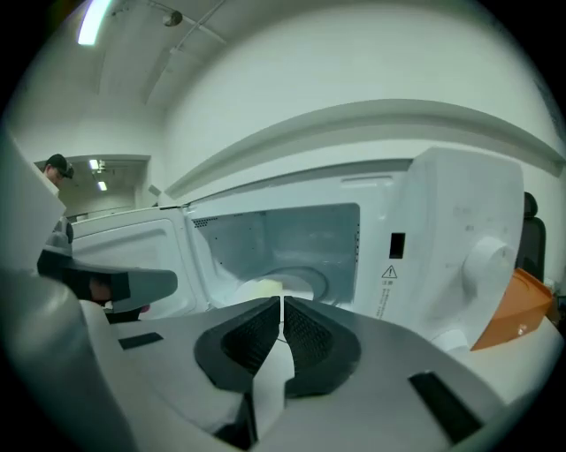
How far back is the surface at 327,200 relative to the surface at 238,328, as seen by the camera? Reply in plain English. By about 2.0in.
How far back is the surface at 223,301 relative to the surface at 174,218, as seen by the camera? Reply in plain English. By about 1.5in.
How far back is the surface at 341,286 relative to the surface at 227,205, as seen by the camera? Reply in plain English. By about 3.8in.
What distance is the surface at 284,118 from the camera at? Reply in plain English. 27.0in or so.
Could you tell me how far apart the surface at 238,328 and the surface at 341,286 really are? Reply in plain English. I'd say 10.5in.
